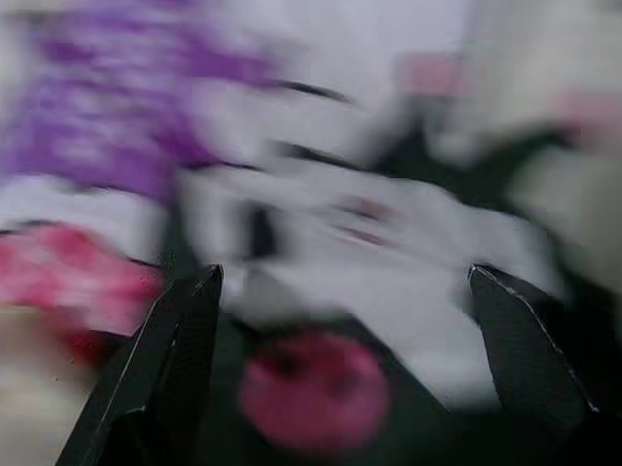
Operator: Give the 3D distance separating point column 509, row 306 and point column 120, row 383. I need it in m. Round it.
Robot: Approximately 0.07 m.
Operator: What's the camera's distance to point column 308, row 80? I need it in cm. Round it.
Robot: Approximately 18 cm.
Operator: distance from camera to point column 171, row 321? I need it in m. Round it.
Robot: Approximately 0.08 m.
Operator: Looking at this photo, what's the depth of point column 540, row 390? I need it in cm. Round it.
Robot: Approximately 7 cm.
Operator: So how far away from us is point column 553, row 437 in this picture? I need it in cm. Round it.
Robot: Approximately 7 cm.
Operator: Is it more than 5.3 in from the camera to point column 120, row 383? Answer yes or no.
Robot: No.
